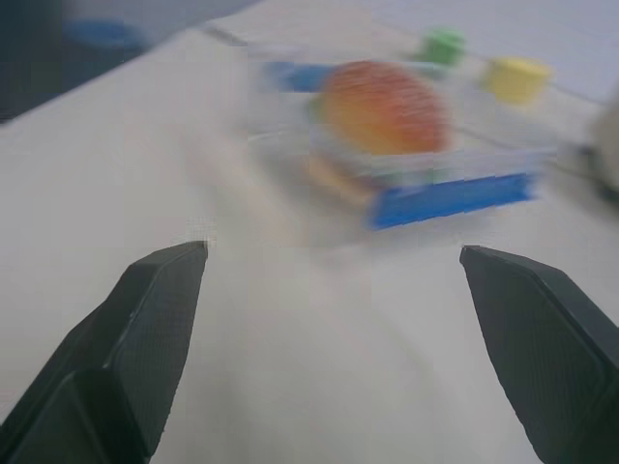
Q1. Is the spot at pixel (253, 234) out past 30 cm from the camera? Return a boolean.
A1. False

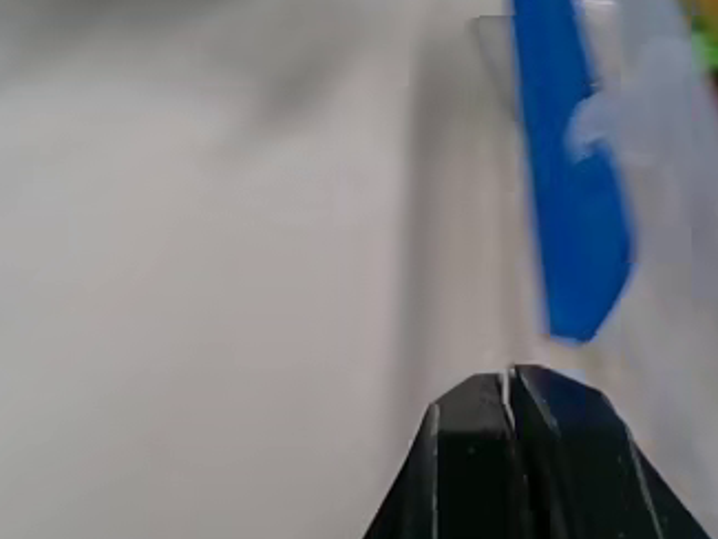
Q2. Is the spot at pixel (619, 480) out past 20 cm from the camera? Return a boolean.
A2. False

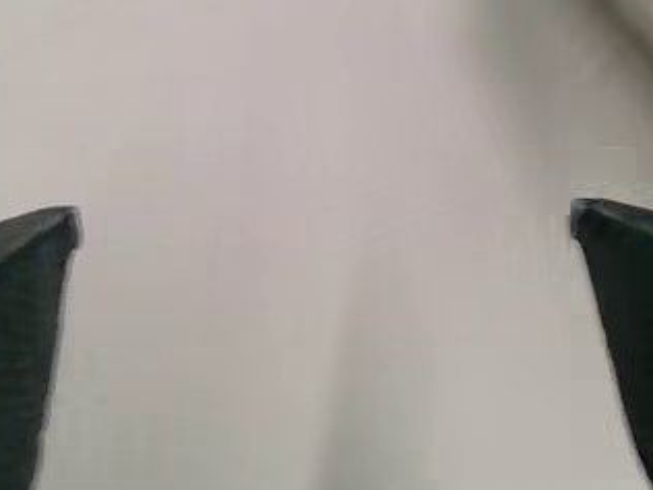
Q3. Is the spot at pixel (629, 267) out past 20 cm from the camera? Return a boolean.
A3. False

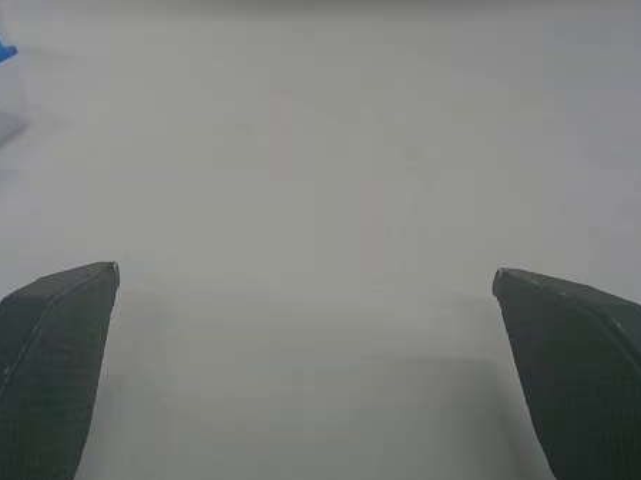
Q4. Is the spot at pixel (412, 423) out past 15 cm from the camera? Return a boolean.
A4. False

